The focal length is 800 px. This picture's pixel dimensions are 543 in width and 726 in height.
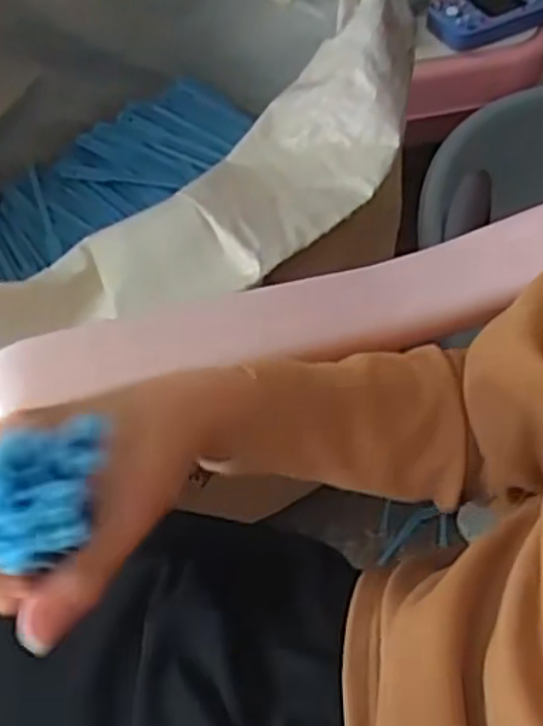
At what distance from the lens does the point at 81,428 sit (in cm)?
21.5

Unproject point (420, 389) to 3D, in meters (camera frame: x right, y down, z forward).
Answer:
(0.068, 0.012, 0.367)

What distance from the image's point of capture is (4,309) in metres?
0.424

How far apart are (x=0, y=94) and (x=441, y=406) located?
1.537ft

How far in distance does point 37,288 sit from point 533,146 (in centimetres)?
61.4

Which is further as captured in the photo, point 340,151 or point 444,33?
point 444,33

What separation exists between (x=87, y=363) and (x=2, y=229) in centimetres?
35.1

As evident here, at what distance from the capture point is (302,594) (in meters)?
0.395

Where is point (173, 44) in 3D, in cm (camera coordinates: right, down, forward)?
(-7.9, -25.7, 65.8)

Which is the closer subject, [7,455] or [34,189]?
[7,455]

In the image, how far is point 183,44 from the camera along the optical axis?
65.8 cm

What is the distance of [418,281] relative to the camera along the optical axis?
0.410 metres

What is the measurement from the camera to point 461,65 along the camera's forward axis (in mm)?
830

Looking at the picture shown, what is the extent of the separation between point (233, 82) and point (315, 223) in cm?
30.0

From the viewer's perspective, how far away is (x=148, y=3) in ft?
1.982

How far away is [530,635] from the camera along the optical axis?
282 millimetres

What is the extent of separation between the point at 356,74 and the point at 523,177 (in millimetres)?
456

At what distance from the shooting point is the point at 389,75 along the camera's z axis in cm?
48.1

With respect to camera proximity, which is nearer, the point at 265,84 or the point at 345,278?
the point at 345,278

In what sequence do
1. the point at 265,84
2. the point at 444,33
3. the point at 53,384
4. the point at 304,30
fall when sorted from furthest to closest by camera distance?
the point at 444,33
the point at 265,84
the point at 304,30
the point at 53,384

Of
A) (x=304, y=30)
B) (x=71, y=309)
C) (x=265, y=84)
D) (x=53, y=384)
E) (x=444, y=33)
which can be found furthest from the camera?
(x=444, y=33)

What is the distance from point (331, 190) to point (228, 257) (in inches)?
3.36

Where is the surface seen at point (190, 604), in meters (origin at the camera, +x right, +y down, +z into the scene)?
(-0.040, 0.121, 0.392)
